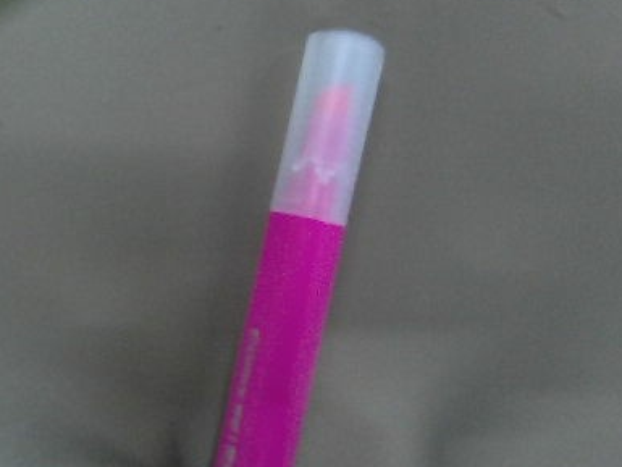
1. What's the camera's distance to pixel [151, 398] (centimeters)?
Roughly 14.8 cm from the viewpoint.
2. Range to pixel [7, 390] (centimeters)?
I'd say 14.1 cm.
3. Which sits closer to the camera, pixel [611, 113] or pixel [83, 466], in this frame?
Pixel [83, 466] is nearer the lens.
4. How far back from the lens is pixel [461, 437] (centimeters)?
Around 16.2 cm.
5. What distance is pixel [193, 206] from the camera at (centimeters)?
15.0 cm from the camera.
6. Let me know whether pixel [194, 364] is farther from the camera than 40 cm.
no
